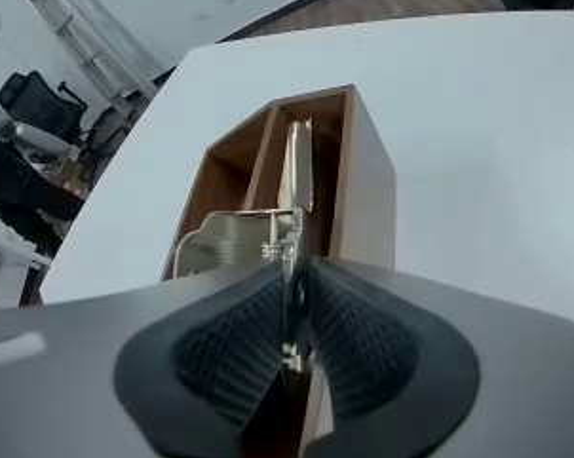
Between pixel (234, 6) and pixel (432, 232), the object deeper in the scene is pixel (234, 6).
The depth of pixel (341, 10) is 60 inches.
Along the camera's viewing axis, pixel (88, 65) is 78 inches out.
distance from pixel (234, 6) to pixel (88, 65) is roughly 56 inches
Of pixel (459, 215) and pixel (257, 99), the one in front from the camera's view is pixel (459, 215).
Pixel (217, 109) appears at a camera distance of 18 inches.
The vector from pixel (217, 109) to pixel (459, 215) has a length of 16 inches.
